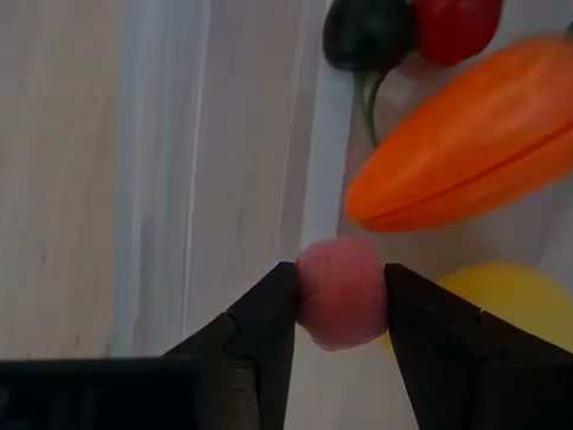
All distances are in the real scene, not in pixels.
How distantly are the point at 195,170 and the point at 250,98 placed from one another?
0.101 ft

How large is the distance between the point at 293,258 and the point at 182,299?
4.5 cm

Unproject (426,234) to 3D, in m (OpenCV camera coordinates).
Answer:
(0.049, 0.007, 0.134)

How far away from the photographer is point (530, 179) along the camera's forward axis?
0.301ft

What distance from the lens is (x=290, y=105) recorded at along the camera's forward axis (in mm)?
128

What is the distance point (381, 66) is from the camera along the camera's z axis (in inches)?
4.15

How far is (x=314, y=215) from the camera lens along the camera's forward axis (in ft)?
0.444

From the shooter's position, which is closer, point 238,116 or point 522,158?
point 522,158

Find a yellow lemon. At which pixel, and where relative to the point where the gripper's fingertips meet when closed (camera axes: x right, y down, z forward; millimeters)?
(524, 303), offset (64, 9, 15)

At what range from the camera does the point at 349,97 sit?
0.413 feet

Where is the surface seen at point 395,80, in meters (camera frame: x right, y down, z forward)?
(0.035, -0.043, 0.123)

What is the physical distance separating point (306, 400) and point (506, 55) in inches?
5.35

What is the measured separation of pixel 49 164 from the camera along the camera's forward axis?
0.448 ft

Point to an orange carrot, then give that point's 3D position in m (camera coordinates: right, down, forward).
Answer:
(476, 135), at (0.044, -0.019, 0.088)

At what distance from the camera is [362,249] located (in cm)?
10.2

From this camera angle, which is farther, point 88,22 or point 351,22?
point 88,22

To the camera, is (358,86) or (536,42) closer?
(536,42)

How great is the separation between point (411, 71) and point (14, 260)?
0.154 metres

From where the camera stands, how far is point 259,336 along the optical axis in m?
0.066
